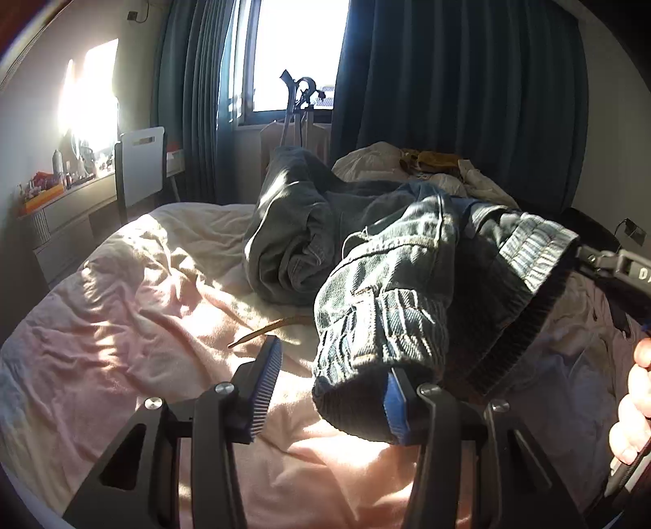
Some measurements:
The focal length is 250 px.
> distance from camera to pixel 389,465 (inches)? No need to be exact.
6 in
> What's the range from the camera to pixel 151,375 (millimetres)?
190 mm
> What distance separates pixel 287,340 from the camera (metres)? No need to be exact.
0.26 m
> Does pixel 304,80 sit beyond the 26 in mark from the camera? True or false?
true
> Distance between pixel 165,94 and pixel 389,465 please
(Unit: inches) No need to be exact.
80 in
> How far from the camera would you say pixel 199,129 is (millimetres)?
1240 mm
